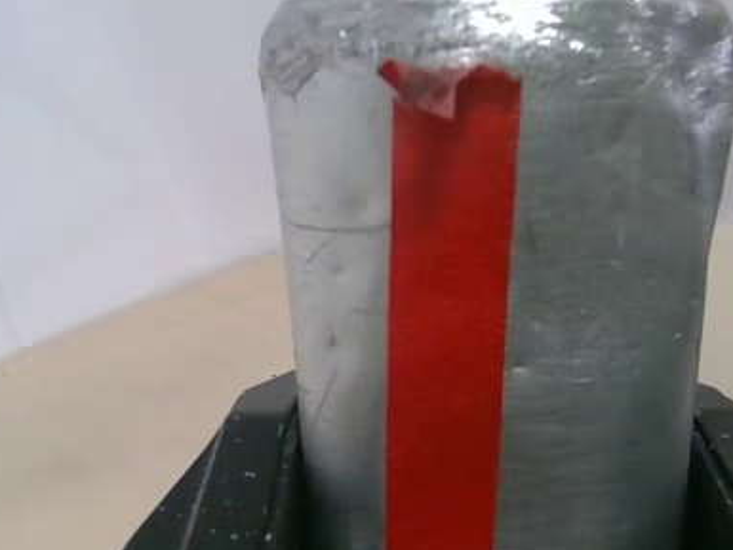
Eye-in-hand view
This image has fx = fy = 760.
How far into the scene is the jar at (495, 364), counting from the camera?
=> 60mm
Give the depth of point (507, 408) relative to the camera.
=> 60mm
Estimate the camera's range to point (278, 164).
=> 70mm
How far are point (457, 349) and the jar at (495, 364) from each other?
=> 3mm
